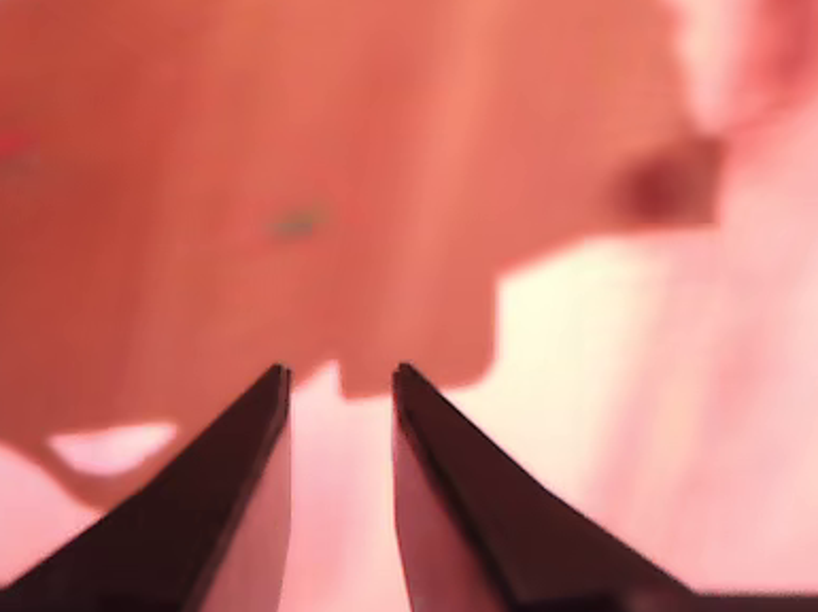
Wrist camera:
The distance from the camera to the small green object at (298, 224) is 17.3 cm.
